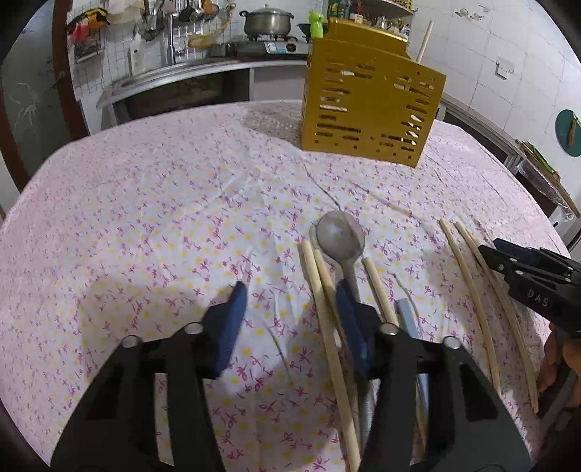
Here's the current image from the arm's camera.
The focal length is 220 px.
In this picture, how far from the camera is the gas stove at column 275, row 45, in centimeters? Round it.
76 cm.

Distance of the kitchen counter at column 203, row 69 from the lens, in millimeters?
612 mm.

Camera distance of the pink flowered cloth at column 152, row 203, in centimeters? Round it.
17 cm.

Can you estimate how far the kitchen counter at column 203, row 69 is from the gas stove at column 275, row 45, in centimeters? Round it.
38 cm.

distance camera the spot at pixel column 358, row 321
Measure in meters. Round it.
0.08 m.

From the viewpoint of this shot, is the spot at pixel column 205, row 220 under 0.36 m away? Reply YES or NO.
YES.

